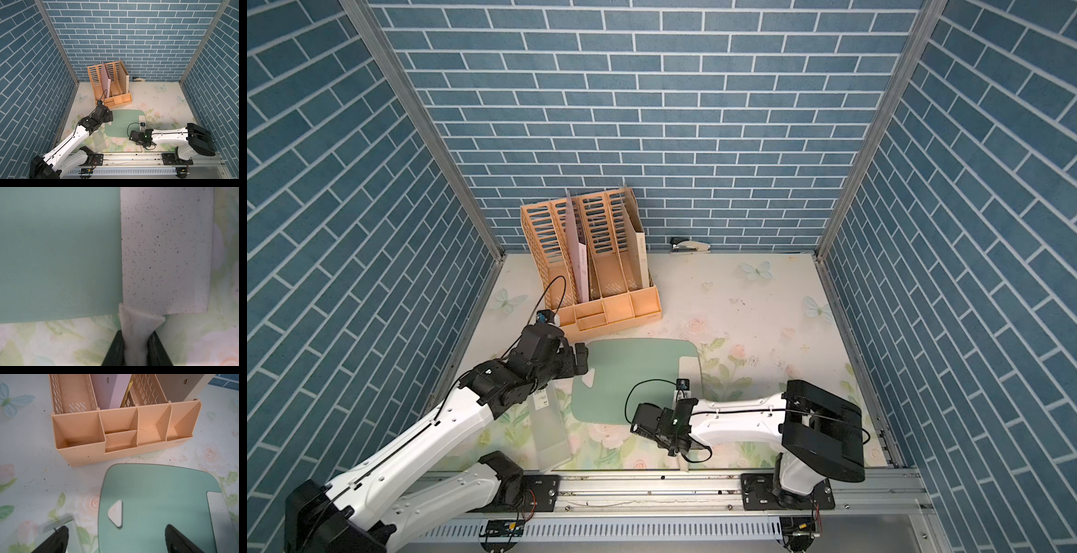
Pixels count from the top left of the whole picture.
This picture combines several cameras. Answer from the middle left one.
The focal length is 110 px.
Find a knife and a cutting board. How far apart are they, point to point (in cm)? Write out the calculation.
Knife: pixel (166, 241), depth: about 9.0 cm
Cutting board: pixel (42, 237), depth: about 8.7 cm
Offset in the image plane: about 9.9 cm
Depth offset = 9.0 - 8.7 = 0.3 cm
Total distance = sqrt(offset in the image plane^2 + depth offset^2) = sqrt(9.9^2 + 0.3^2) = 9.9 cm
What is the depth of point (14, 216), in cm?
8.5
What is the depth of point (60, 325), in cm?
9.7
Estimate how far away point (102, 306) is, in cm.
9.3
